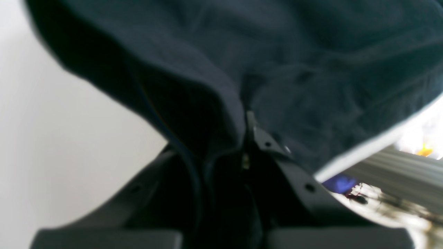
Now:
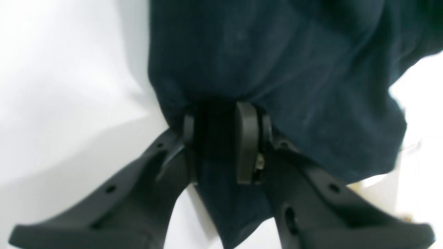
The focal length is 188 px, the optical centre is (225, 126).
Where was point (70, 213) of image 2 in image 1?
on the gripper
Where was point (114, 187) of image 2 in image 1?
on the gripper
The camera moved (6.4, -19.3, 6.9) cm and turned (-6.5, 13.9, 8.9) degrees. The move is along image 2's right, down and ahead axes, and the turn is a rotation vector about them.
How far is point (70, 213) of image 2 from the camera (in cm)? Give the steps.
Same point in image 1: it moves with the camera, so can't triangulate
Depth ~ 5.0 cm
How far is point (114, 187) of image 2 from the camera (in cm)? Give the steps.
Same point in image 1: it moves with the camera, so can't triangulate
Depth ~ 6.1 cm
